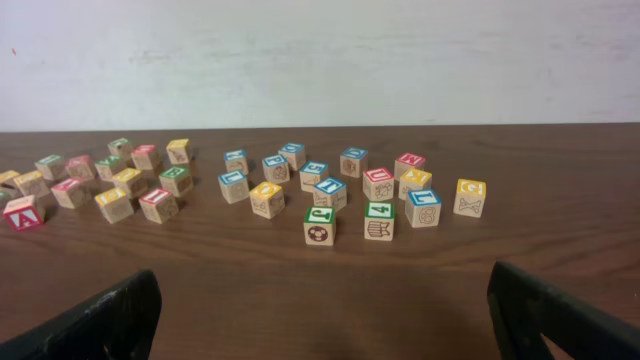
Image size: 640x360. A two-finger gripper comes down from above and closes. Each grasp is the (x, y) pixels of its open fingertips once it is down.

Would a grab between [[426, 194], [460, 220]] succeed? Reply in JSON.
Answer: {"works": false, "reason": "slips"}

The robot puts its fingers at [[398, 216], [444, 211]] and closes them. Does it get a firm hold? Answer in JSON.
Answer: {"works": true}

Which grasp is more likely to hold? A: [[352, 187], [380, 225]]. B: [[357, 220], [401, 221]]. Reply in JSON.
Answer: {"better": "B", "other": "finger_hits_object"}

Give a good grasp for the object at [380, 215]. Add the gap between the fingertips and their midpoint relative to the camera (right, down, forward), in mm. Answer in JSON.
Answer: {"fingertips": [[356, 225], [403, 228]], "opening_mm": 51, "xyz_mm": [69, 53, 357]}

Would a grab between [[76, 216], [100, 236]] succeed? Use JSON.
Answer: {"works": false, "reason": "misses"}

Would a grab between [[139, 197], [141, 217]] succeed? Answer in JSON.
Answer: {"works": false, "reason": "slips"}

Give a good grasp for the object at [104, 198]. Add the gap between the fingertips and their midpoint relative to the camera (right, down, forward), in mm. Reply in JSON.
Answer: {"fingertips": [[86, 218], [147, 199]], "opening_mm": 72, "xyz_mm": [-260, 39, 421]}

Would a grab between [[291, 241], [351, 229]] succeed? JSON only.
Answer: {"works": true}

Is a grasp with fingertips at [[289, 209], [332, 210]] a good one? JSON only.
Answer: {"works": false, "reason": "misses"}

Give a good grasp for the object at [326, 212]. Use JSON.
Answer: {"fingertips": [[297, 231], [345, 231]]}

